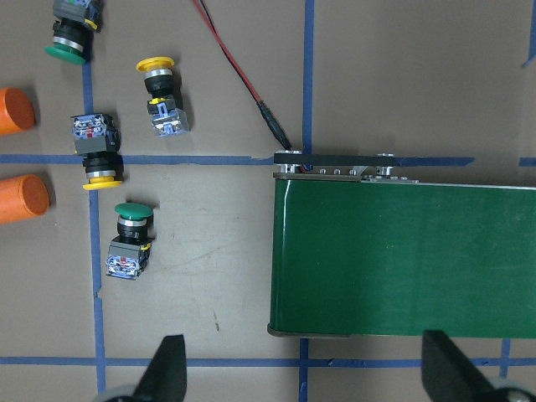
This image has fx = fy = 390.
Q1. Side of the orange cylinder at (25,200) with respect to the end effector: left or right?
A1. Left.

Q2. How far apart sideways are the gripper tips and the green-capped button at (131,211), and in what direction? No need to be exact.
A2. 16cm left.

Q3. Depth reading at the green-capped button at (131,211)? No need to be exact.
A3. Around 41cm.

Q4. In the wrist cam, what up/down offset separates the end effector's pointing axis from the green-capped button at (131,211)? No need to be exact.
A4. 2cm up.

Q5. Moving forward 10cm along where it's aimed, does the hand stay short of the orange cylinder at (25,200)?
A5. Yes.

